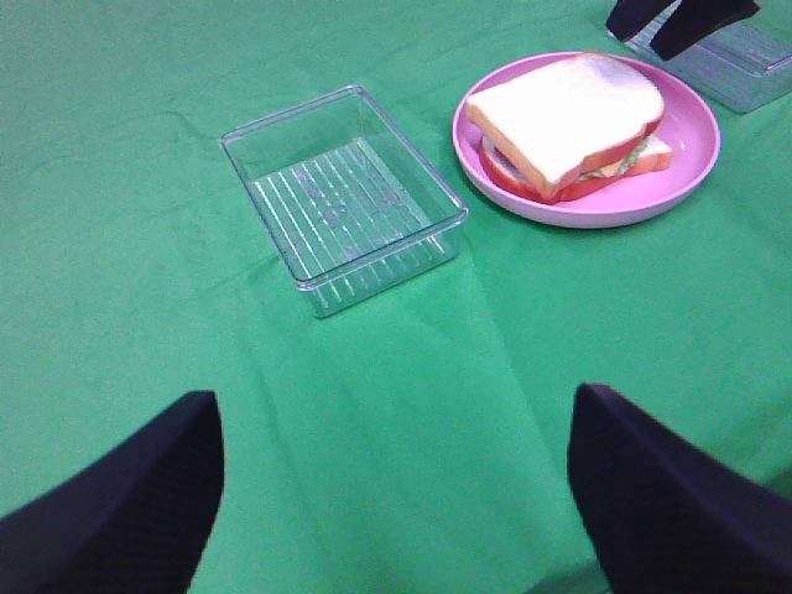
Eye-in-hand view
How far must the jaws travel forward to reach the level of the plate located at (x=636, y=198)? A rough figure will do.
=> 37 centimeters from the fingertips.
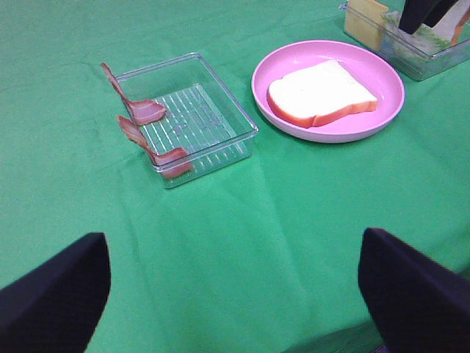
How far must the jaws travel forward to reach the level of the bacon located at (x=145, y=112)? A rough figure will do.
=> 42 centimeters from the fingertips.
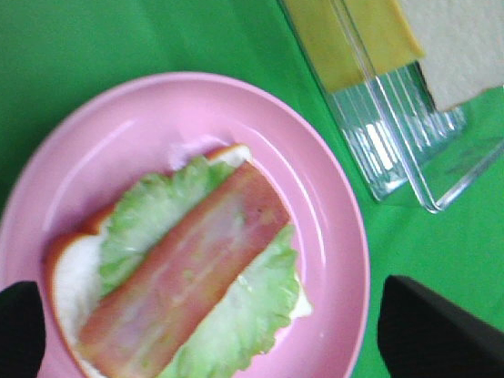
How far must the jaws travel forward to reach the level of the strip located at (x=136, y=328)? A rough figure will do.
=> 7 centimeters from the fingertips.
